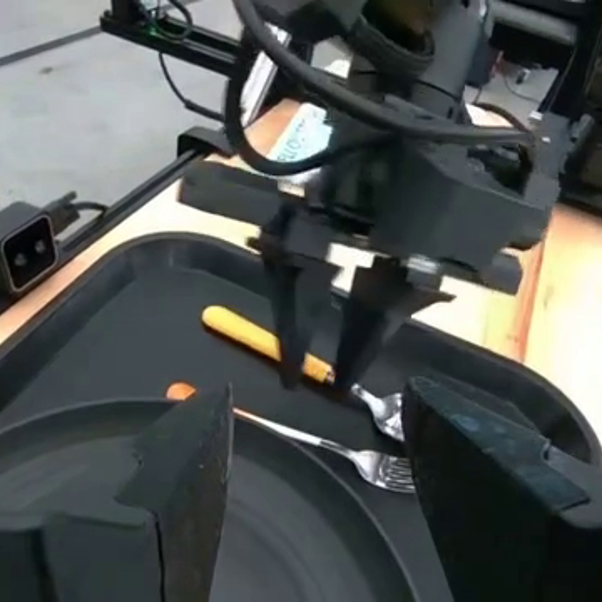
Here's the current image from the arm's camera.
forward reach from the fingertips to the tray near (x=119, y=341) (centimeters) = 22.6
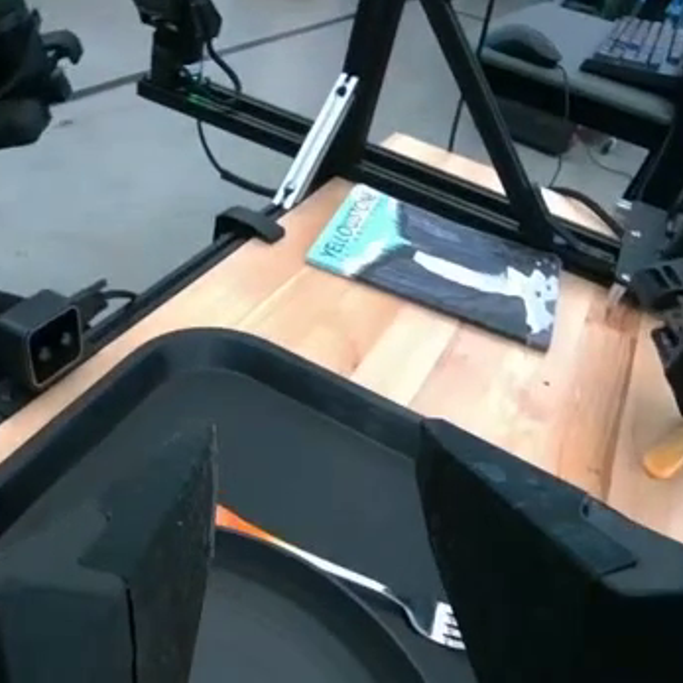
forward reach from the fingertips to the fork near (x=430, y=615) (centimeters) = 15.7
